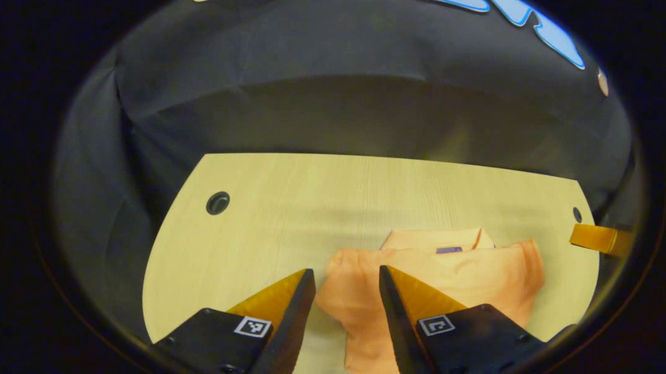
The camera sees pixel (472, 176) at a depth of 34 cm.
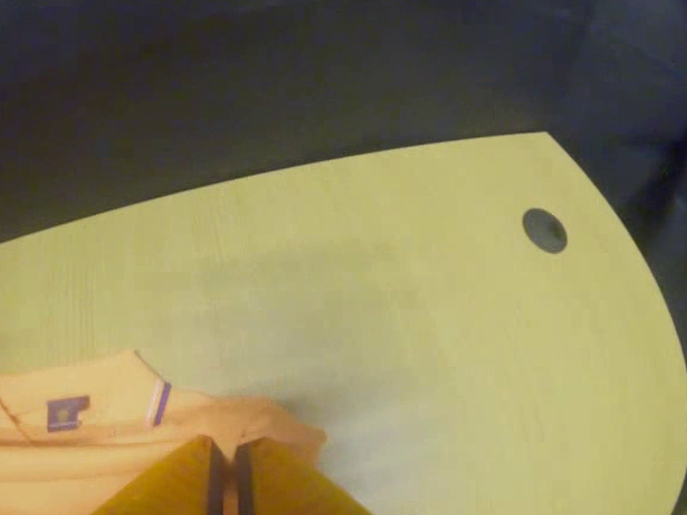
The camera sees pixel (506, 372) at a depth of 29 cm.
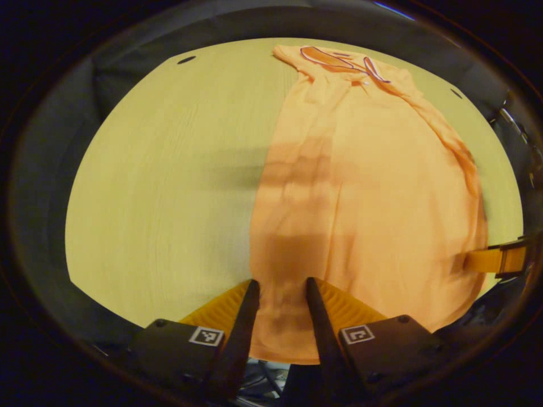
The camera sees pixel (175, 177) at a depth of 18 cm.
